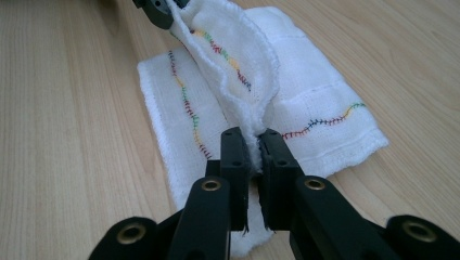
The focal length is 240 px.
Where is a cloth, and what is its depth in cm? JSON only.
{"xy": [251, 78], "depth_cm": 11.4}
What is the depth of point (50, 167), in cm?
14.8
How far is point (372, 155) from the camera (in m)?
0.161
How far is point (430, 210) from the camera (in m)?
0.143
